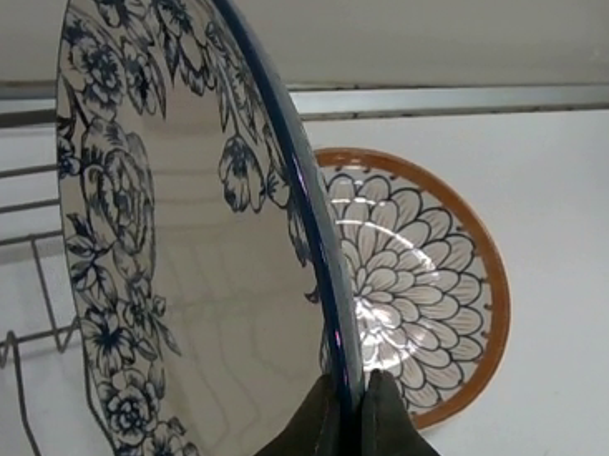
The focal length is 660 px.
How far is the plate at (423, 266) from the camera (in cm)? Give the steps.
Physical span: about 18.4 cm
Opposite edges: (398, 158), (455, 412)
Span in the image = sqrt((455 - 398)^2 + (412 - 158)^2) = 260 px
Distance from the camera = focal length * physical span / span in the image = 660 * 18.4 / 260 = 46.7 cm
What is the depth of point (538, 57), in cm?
59.2
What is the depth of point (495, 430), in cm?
46.5
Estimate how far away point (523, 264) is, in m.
0.525
